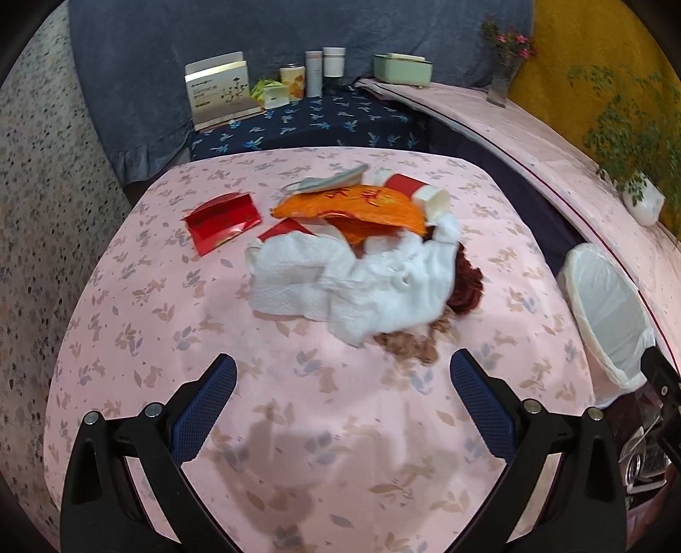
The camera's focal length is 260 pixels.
So which is further, the spot at x=287, y=493 or the spot at x=248, y=421? the spot at x=248, y=421
So which is further, the spot at x=406, y=266 or the spot at x=120, y=231? the spot at x=120, y=231
So which is further, the spot at x=324, y=88 or the spot at x=262, y=281? the spot at x=324, y=88
Depth to the spot at x=266, y=194, please. 348 millimeters
